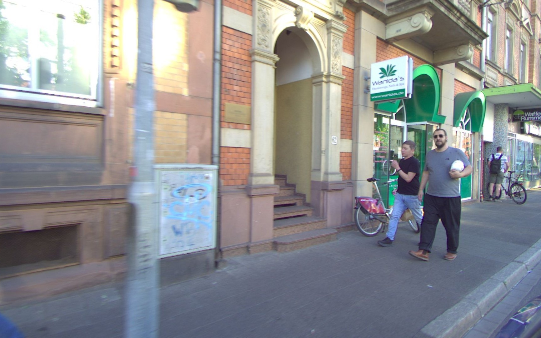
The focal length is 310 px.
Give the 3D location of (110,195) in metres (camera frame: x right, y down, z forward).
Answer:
(-1.69, 0.27, 3.29)

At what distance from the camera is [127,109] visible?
136 inches

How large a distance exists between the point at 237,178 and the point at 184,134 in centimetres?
99

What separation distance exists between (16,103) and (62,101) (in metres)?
0.47

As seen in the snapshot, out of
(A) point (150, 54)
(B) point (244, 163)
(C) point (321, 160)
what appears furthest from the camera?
(C) point (321, 160)

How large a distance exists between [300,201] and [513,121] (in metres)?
12.0

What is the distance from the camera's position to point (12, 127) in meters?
2.95

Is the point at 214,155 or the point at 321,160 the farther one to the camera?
the point at 321,160

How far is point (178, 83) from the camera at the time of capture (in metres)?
3.82

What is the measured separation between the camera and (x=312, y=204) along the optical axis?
584 cm

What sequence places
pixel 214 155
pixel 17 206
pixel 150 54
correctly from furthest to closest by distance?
pixel 214 155 > pixel 17 206 > pixel 150 54

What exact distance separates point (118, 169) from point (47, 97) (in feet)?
3.28

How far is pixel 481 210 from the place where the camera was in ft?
28.7

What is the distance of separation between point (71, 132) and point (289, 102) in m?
4.08

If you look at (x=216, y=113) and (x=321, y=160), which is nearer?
(x=216, y=113)

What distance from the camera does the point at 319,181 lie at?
571 centimetres

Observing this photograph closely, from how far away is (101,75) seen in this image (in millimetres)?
3464

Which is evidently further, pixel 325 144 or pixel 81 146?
pixel 325 144

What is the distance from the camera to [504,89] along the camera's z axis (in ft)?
34.4

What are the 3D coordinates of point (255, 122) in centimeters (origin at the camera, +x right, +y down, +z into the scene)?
(-22, -65, 454)

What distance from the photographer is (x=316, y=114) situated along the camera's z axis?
5745mm

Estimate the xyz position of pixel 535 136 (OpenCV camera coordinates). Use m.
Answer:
(13.54, -1.62, 15.76)

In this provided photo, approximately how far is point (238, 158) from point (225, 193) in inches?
21.0
